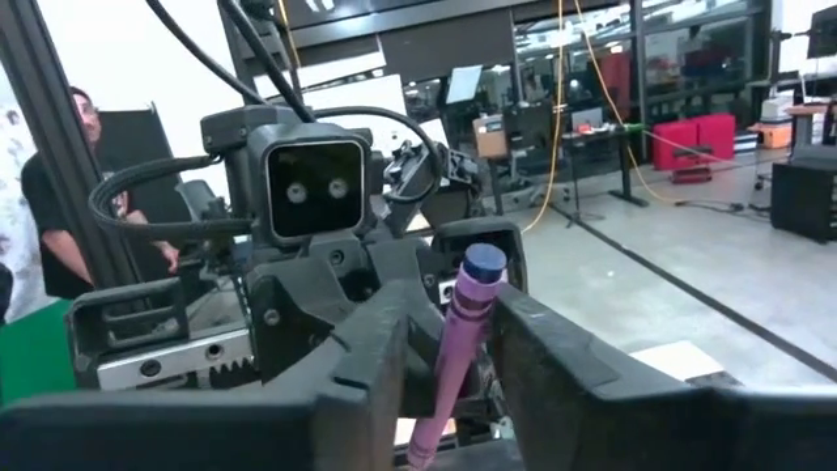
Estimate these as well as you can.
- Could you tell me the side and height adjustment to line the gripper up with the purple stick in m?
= 0.00 right and 0.02 up
